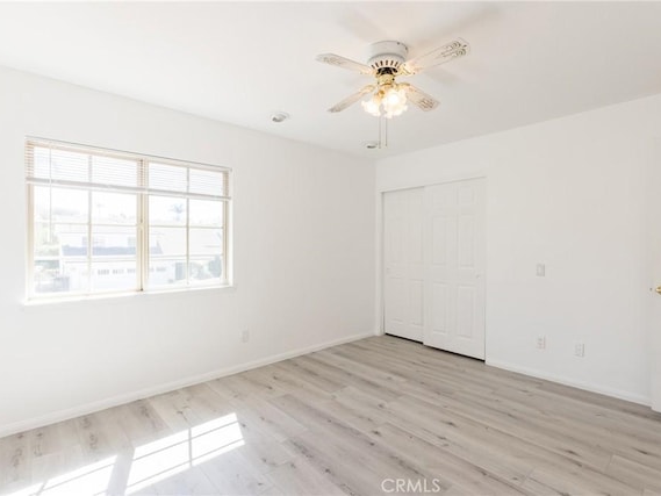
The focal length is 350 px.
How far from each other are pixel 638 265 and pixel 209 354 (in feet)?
12.9

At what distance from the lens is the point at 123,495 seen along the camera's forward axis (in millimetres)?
1898

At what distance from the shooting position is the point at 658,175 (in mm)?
2650

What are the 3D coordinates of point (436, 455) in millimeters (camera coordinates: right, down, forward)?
(667, 1308, 2174)

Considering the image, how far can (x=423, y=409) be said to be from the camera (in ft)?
9.12

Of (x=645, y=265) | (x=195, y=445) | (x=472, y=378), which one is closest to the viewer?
(x=195, y=445)

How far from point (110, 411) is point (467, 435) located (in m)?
2.72

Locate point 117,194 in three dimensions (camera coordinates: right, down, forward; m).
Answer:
(-1.81, -0.46, 3.03)

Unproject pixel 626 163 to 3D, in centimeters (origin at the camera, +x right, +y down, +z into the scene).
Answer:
(253, -72, 291)

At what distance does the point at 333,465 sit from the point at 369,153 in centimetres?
367

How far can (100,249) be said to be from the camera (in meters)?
2.95

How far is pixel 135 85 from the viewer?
2723 mm

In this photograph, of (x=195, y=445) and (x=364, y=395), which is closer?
(x=195, y=445)

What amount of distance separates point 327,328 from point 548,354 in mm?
2455

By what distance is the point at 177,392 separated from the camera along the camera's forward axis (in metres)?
3.18

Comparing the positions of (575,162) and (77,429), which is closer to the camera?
(77,429)

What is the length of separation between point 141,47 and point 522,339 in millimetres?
4069

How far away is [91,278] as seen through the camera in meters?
2.91

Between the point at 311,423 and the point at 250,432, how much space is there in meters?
0.44

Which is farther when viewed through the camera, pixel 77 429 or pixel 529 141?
pixel 529 141

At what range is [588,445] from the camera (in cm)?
225

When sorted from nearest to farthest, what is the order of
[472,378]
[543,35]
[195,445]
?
1. [543,35]
2. [195,445]
3. [472,378]

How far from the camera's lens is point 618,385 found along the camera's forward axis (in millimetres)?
2949
